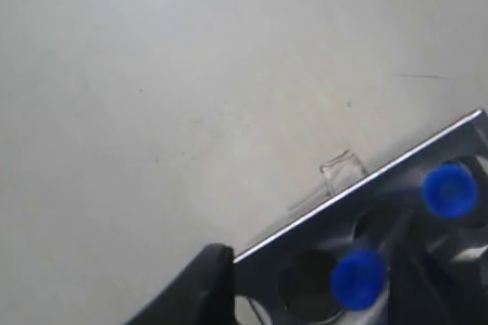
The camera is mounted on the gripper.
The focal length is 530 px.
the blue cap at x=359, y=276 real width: 1.4 centimeters
